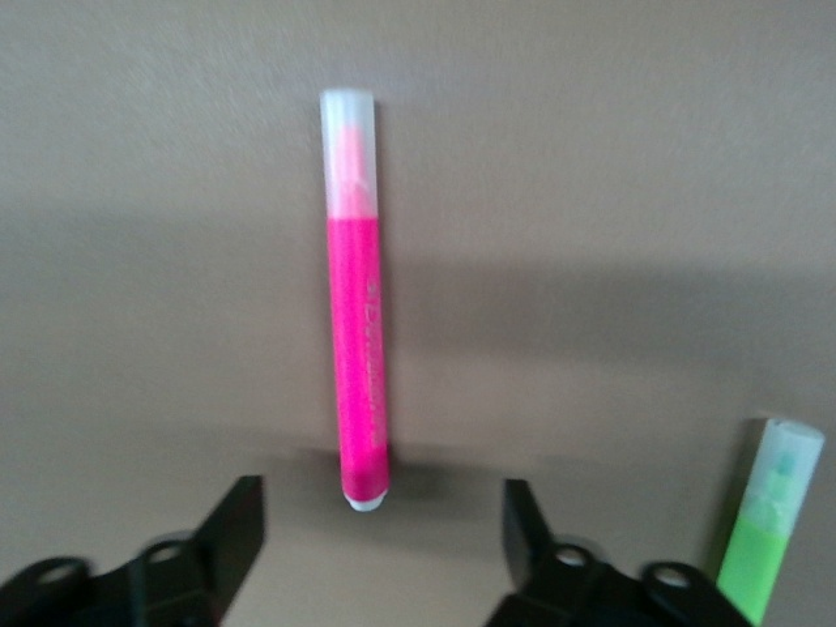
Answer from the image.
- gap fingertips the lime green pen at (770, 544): 13 centimeters
